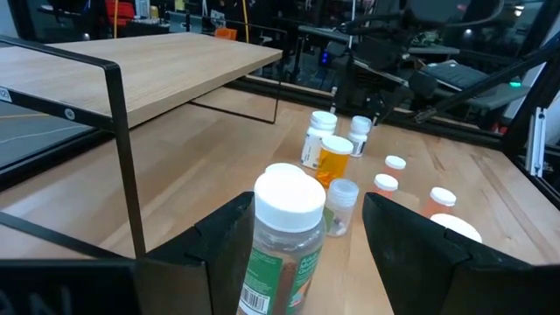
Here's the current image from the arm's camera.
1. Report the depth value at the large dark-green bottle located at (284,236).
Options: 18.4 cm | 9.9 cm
18.4 cm
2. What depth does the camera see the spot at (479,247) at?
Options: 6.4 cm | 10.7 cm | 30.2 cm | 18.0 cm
6.4 cm
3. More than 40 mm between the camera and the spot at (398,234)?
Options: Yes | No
Yes
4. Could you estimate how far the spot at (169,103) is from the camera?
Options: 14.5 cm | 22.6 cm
22.6 cm
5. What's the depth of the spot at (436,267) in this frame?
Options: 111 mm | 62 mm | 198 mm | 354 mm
62 mm
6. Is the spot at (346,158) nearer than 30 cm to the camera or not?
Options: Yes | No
No
